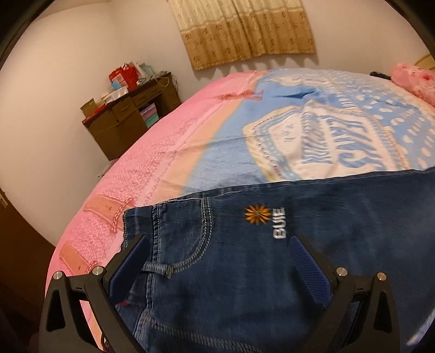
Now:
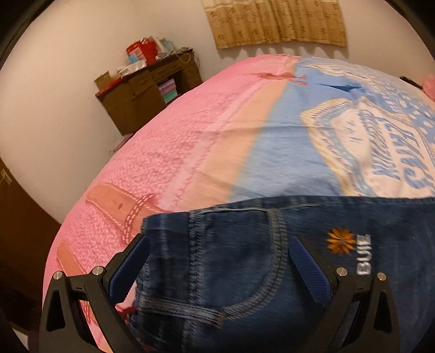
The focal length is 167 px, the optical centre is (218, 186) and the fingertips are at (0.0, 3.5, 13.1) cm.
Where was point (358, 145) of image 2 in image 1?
[290, 143]
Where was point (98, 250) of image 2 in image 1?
[94, 240]
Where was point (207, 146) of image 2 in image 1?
[168, 162]
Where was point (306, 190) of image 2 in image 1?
[234, 183]
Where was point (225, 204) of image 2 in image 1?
[175, 198]
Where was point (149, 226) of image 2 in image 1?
[128, 214]
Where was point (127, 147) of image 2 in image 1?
[113, 168]
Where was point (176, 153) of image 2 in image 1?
[147, 169]
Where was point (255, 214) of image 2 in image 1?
[193, 201]
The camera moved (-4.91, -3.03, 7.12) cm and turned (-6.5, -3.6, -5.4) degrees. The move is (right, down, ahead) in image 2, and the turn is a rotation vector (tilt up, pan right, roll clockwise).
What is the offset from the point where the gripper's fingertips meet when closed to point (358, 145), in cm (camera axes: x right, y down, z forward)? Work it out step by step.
Match in image 1: (290, 143)
Lens distortion: too large to triangulate
Depth: about 16.2 cm
Right of the camera: about 19.0 cm
Down from the camera: about -5.6 cm
Offset = (right, down, depth) - fingertips = (19.0, -5.6, 16.2) - (0.0, 3.5, 13.1) = (19.0, -9.1, 3.1) cm
If I closed now, would that point be between the fingertips? no
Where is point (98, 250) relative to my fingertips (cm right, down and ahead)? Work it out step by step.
Match in image 1: (94, 240)
Lens distortion: too large to triangulate
Depth: about 14.5 cm
Right of the camera: about -13.9 cm
Down from the camera: about 7.4 cm
Offset = (right, down, depth) - fingertips = (-13.9, 7.4, 14.5) - (0.0, 3.5, 13.1) = (-13.9, 3.9, 1.4) cm
If I closed now, would that point be between the fingertips? no
